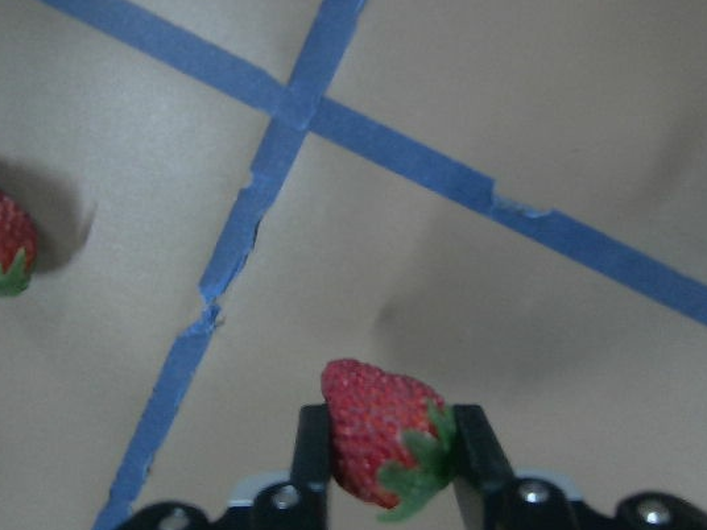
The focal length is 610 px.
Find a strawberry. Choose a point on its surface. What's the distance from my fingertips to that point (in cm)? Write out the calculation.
Where the fingertips would meet: pixel (391, 444), depth ~ 16.0 cm
Strawberry: pixel (393, 429), depth ~ 13.2 cm
Ahead = object depth - fingertip depth = 13.2 - 16.0 = -2.8 cm
Right of the fingertips ~ -0.2 cm
Down from the fingertips ~ -1.3 cm
Distance = sqrt(ahead**2 + right**2 + down**2) = sqrt((-2.8)**2 + (-0.2)**2 + (-1.3)**2) = 3.1 cm
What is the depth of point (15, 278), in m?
0.160
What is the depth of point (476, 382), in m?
0.177
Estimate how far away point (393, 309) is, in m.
0.172
